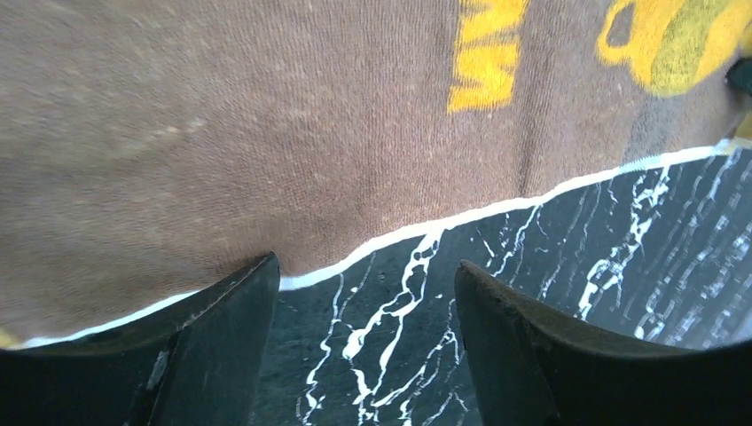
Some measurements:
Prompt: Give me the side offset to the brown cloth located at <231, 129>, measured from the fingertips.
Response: 4.7 centimetres left

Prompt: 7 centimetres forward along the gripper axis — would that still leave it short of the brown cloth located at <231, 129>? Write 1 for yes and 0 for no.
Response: 0

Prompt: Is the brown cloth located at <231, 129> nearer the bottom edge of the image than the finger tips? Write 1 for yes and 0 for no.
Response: 0

